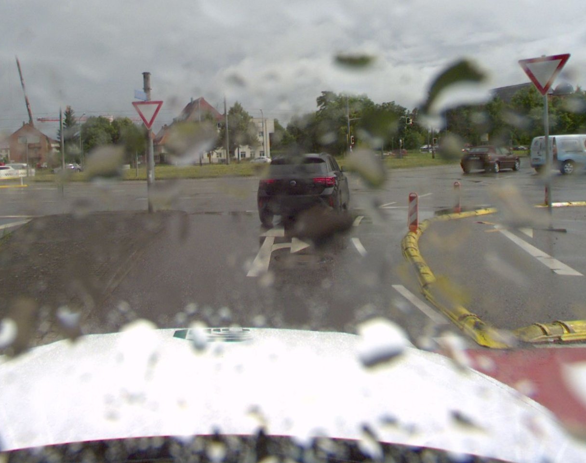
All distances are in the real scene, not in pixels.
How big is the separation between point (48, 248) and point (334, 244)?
17.7ft

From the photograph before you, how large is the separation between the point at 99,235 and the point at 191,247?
6.47ft

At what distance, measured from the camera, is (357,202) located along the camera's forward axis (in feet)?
30.4

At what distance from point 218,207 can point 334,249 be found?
8.19 feet

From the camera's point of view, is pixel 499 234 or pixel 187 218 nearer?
pixel 499 234

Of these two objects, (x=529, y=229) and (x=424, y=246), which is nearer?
(x=424, y=246)

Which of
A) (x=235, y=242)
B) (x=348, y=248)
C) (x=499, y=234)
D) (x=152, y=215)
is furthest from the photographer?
(x=152, y=215)

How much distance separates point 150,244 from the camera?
7.99m

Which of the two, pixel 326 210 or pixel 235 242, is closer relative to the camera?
pixel 235 242

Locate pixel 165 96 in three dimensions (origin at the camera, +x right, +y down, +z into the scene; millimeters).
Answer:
(-3344, -3423, 11446)

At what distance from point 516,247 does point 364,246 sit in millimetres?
2338

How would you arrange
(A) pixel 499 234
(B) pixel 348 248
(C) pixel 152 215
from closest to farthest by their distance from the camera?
(A) pixel 499 234 < (B) pixel 348 248 < (C) pixel 152 215

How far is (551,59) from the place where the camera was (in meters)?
9.37

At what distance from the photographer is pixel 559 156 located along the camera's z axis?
23.4 m

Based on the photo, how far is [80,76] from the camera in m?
10.4

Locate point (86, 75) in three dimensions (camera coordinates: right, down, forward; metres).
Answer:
(-5.19, -3.79, 10.61)

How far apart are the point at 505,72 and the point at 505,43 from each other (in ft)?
1.82

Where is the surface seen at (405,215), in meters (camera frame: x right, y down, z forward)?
(1.89, -0.33, 8.88)

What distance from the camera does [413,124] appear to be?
72796 mm

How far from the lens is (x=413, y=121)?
72545 millimetres

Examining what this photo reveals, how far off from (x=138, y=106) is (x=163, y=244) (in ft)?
16.3

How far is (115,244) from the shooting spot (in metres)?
7.41

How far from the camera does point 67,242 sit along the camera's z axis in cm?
748
